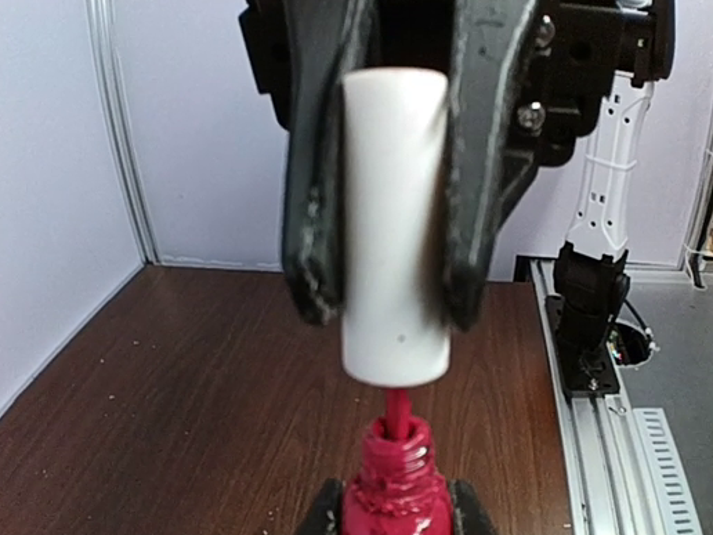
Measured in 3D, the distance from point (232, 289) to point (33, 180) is 37.3 cm.
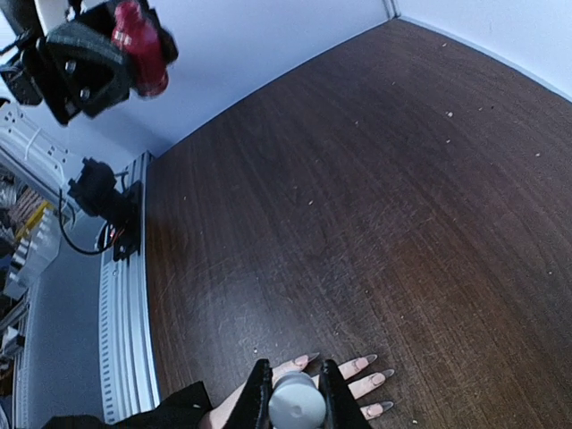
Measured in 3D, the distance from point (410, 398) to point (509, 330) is 11.0 cm.
